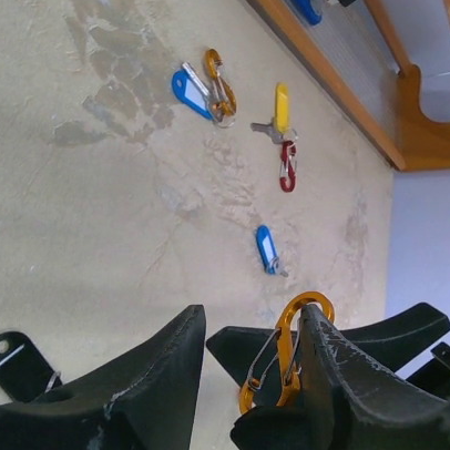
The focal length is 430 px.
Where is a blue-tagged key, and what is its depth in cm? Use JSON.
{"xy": [264, 239], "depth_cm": 39.1}
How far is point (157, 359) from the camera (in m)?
0.093
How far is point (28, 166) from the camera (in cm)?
21.4
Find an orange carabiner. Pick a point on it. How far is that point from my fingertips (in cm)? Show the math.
Where the fingertips would meet: at (252, 313), depth: about 14.8 cm
Orange carabiner: at (224, 106), depth: about 33.6 cm
Forward = object depth - fingertip depth = 33.6 - 14.8 = 18.8 cm
Right of the fingertips: about -3.2 cm
Down from the fingertips: about -12.9 cm
Straight-line distance = sqrt(forward^2 + right^2 + down^2) = sqrt(18.8^2 + (-3.2)^2 + (-12.9)^2) = 23.0 cm
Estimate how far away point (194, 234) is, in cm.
31.9
